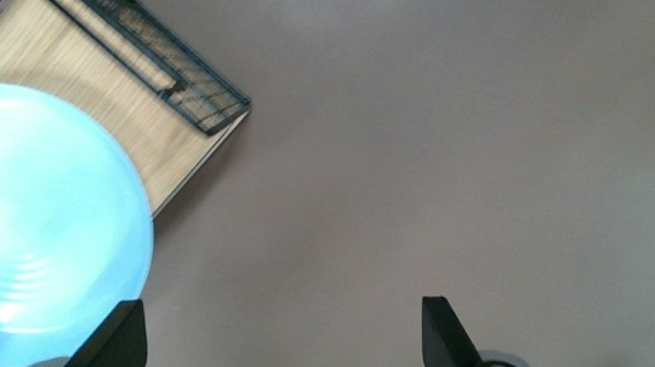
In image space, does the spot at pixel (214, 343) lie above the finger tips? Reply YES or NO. NO
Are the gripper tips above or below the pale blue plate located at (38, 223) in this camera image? below
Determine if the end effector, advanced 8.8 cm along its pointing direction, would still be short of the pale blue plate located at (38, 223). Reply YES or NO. YES
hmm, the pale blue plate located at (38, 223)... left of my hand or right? left
